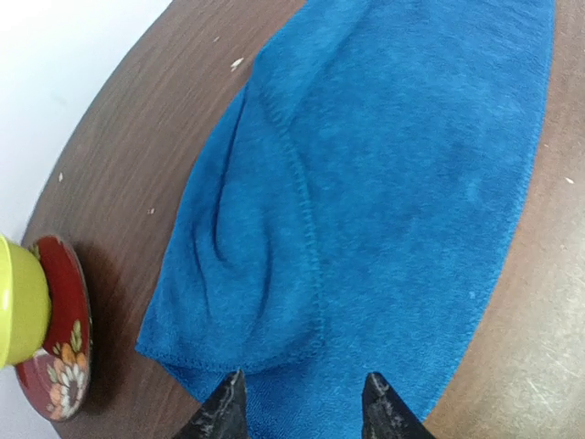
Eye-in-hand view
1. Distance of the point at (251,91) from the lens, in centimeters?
The point at (251,91) sits about 18 centimeters away.
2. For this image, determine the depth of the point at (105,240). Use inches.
Looks like 8 inches.
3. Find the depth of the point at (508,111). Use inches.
Depth: 6 inches.
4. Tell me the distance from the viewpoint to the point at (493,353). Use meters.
Estimated at 0.12 meters.
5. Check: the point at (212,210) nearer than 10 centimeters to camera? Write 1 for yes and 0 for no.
0
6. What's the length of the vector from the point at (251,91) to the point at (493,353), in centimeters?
I get 20 centimeters.
